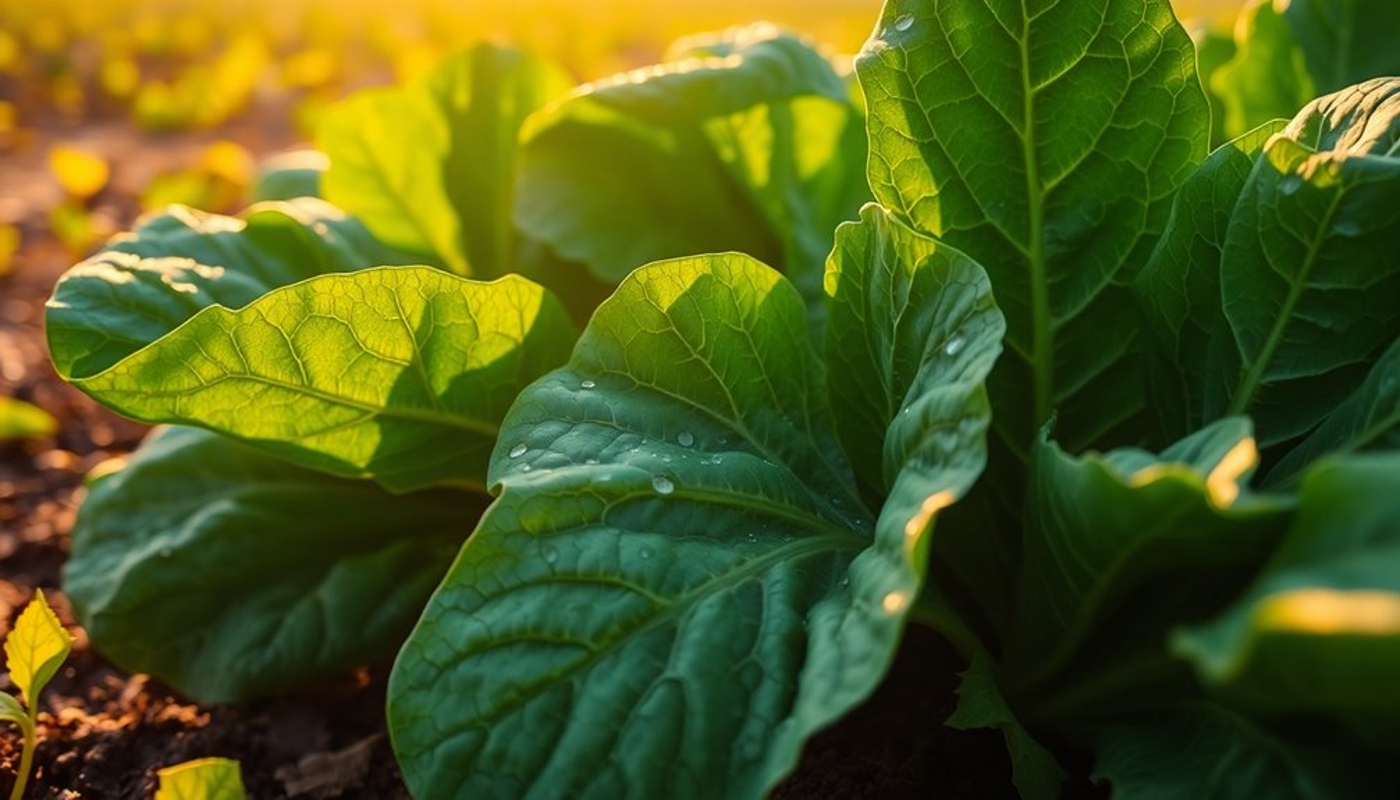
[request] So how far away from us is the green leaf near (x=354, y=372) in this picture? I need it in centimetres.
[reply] 66.1 centimeters.
